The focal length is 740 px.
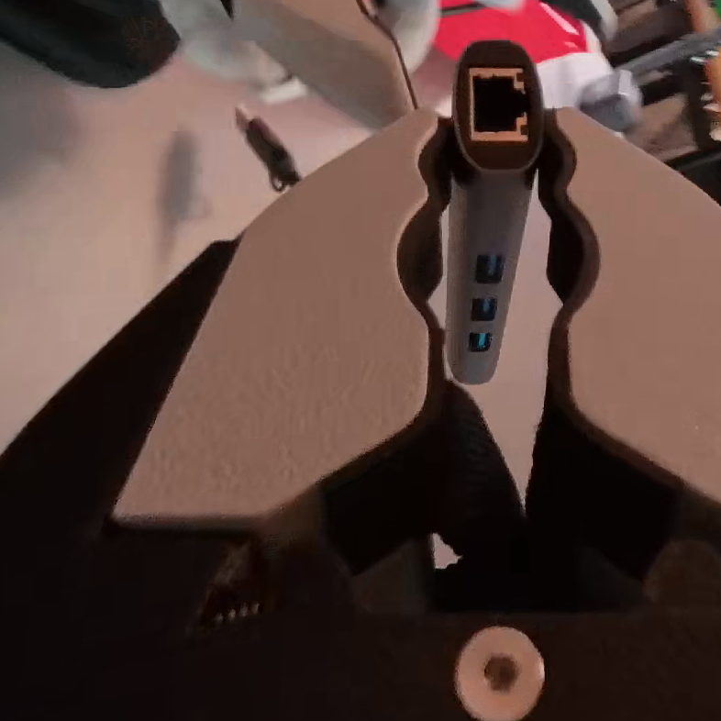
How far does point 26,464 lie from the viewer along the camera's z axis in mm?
79

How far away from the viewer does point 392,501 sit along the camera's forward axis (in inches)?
3.04

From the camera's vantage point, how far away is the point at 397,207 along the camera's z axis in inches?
3.93

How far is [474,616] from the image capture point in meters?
0.06

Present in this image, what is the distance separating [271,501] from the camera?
7.2 centimetres

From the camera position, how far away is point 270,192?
1.236 feet

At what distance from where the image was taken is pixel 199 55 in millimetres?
216

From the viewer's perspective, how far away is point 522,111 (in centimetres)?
12.0

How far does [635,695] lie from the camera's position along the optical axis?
0.05 metres
